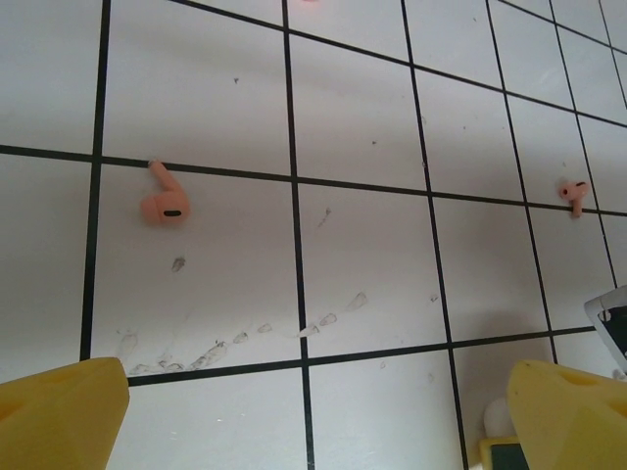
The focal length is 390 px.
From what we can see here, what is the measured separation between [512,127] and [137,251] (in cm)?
30.3

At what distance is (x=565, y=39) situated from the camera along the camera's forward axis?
393 mm

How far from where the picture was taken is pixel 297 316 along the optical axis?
0.669ft

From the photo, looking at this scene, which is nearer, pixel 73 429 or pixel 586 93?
pixel 73 429

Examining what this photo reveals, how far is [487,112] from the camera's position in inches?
12.23

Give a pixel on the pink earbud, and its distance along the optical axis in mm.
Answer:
(164, 202), 184 mm

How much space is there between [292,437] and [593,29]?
1.680 ft

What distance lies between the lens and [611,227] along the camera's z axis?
1.157 ft

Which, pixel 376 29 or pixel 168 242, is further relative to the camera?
pixel 376 29

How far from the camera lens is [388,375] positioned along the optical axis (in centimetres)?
21.9

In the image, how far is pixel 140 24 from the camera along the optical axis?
202mm

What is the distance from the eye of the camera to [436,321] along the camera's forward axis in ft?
0.795

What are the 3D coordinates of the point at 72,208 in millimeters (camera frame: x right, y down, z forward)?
(-106, -13, 170)

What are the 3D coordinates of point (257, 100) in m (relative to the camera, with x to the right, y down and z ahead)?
(-0.031, -0.079, 0.222)

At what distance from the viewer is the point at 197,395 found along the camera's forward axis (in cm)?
17.5

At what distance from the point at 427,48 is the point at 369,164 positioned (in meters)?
0.123

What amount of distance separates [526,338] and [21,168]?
31.5 centimetres

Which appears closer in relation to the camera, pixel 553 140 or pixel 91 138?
pixel 91 138
